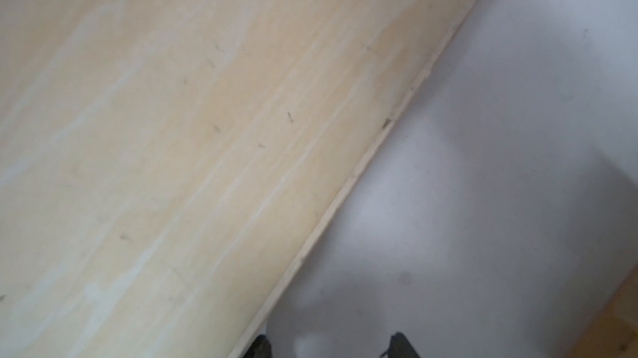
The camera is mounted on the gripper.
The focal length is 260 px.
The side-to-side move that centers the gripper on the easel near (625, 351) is 4 in to the right.
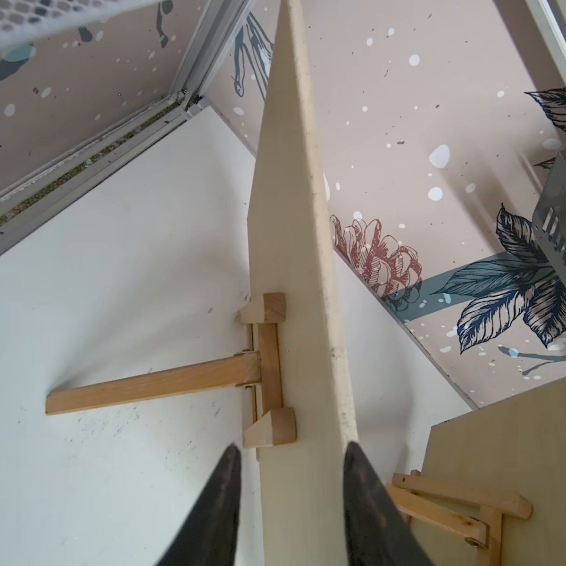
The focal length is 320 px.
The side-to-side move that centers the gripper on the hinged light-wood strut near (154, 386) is 4 in to the left.
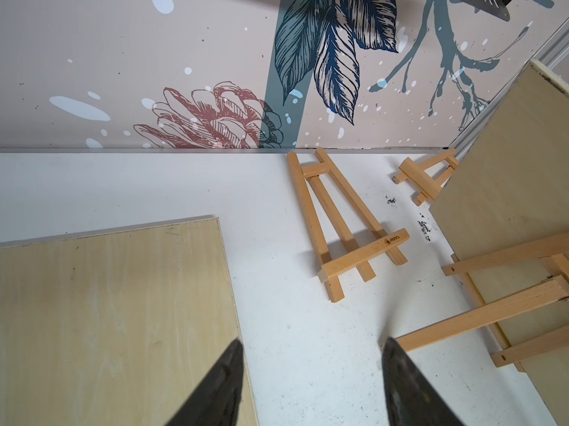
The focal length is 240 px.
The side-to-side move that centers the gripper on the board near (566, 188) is 10 in to the right.
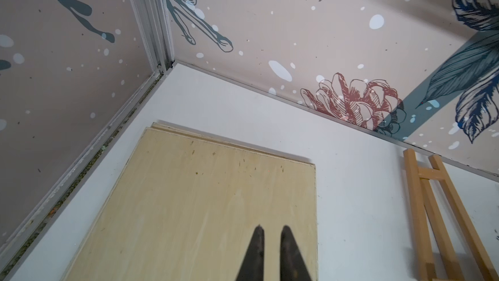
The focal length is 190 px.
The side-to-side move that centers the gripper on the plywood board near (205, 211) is 4 in to the left.
